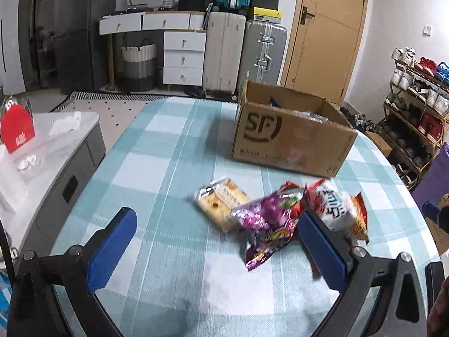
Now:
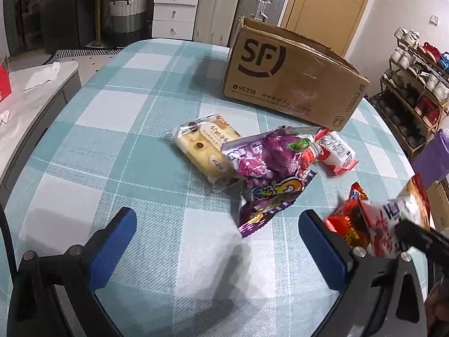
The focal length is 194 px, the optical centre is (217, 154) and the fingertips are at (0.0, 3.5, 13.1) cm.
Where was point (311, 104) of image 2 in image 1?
[306, 159]
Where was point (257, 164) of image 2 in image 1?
[256, 220]
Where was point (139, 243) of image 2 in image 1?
[173, 276]
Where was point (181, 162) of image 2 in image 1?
[201, 217]
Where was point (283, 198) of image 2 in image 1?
[278, 242]
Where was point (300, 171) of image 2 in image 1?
[288, 223]
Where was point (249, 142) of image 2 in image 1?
[251, 205]
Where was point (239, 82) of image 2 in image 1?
[245, 147]
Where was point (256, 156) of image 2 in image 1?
[256, 214]
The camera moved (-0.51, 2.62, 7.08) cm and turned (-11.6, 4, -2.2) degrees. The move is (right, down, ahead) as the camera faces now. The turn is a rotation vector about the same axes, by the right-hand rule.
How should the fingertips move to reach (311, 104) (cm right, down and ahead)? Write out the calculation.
Match in image 1: (306, 159)
Lens distortion: too large to triangulate
Estimated depth: about 27.5 cm
Right of the camera: about 15.0 cm
Down from the camera: about -7.8 cm
Offset = (right, down, depth) - fingertips = (15.0, -7.8, 27.5) - (0.0, 3.5, 13.1) = (15.0, -11.3, 14.4) cm
Between the fingers? no
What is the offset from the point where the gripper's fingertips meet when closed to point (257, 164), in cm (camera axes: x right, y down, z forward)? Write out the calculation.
Match in image 1: (256, 220)
Lens distortion: too large to triangulate
Estimated depth: about 16.7 cm
Right of the camera = (x - centre x) * depth / focal length = (257 - 217) * 16.7 / 194 = 3.4 cm
Down from the camera = (y - centre y) * depth / focal length = (164 - 154) * 16.7 / 194 = 0.9 cm
Offset = (right, down, depth) - fingertips = (3.4, 0.9, 16.7) - (0.0, 3.5, 13.1) = (3.4, -2.6, 3.6) cm
Between the fingers? no
